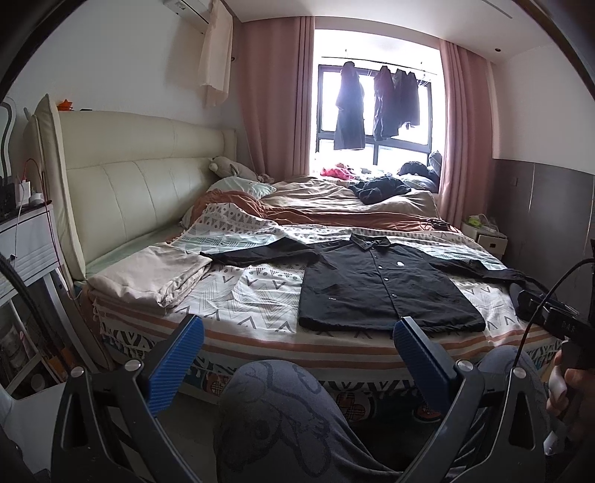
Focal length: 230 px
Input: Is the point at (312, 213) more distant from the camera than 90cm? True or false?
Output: true
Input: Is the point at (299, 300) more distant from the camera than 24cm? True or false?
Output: true
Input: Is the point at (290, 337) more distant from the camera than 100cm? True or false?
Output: false
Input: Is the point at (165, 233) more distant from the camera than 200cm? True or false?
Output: false
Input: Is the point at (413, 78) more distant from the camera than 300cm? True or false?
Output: false
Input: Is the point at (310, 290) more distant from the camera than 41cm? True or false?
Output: true
